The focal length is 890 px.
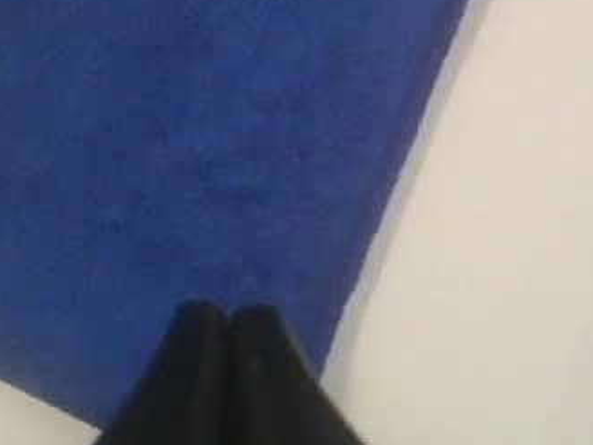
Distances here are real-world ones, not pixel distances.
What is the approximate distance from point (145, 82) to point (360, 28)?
0.06 metres

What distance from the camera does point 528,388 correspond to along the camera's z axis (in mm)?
216

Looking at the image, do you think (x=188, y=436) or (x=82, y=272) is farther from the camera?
(x=82, y=272)

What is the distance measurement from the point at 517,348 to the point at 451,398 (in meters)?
0.02

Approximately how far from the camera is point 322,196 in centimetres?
21.8

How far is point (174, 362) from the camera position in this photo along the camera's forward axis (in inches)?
3.89

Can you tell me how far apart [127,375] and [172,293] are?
24 millimetres

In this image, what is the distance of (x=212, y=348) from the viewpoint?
0.10m

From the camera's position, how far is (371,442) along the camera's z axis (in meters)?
0.22

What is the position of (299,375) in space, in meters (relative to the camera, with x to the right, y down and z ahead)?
(0.000, 0.016, 0.098)

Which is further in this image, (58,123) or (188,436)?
(58,123)

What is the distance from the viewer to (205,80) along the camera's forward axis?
8.71 inches

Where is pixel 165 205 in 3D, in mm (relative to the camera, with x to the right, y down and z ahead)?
(-33, -4, 226)

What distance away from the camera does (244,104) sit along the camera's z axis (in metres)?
0.22

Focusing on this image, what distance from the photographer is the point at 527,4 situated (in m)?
0.21

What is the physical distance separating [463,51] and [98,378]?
0.404ft

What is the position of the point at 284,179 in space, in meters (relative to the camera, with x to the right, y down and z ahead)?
(-0.003, -0.010, 0.220)

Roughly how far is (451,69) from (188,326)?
125 mm

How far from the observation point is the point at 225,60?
0.722 ft

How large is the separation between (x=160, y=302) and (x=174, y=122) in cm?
4.6

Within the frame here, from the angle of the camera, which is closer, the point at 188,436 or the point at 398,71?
the point at 188,436
